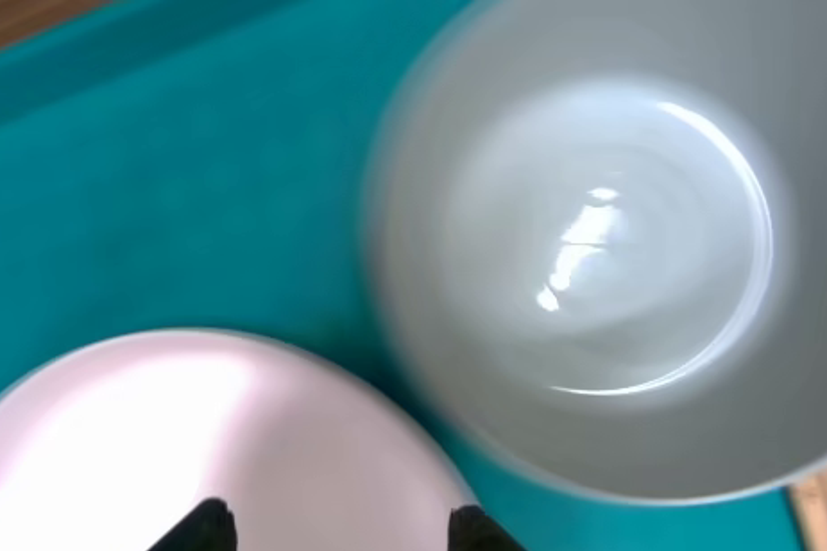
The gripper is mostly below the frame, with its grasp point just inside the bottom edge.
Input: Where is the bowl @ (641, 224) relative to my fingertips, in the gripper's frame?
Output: Right: 85 millimetres / up: 26 millimetres / forward: 88 millimetres.
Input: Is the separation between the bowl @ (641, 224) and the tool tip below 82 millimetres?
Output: No.
